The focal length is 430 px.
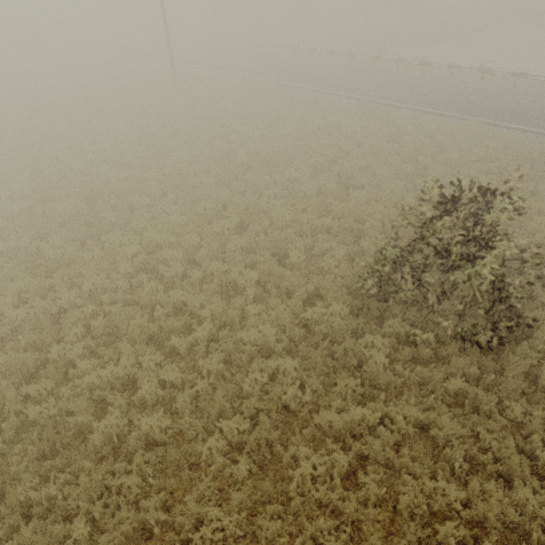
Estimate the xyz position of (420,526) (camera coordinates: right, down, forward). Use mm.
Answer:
(2100, 3629, 6081)

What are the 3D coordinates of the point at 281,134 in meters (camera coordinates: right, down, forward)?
(0.41, -6.63, 20.62)

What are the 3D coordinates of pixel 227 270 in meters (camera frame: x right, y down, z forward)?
(-1.22, -0.05, 11.56)

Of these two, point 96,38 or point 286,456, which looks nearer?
point 286,456

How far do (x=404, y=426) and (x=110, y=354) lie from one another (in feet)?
20.4

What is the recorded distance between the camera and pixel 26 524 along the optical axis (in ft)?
21.5

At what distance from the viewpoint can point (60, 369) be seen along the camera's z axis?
8.68m

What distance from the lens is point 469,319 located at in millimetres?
9500

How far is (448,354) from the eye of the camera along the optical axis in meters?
8.97

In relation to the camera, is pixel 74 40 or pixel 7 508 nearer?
pixel 7 508

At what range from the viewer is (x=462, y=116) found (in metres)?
21.3

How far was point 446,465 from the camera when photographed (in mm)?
6873

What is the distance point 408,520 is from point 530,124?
19.8 metres

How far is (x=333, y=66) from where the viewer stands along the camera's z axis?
106ft

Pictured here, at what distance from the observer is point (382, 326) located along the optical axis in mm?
9920

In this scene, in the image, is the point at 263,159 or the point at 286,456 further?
the point at 263,159

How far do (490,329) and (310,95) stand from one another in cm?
2148

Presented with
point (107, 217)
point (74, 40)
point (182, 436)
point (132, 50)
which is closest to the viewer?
point (182, 436)

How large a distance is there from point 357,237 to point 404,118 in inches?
428

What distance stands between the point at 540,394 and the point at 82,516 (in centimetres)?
825

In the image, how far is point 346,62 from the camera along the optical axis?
1319 inches

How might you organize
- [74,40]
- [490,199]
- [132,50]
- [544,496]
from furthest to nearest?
[74,40] → [132,50] → [490,199] → [544,496]
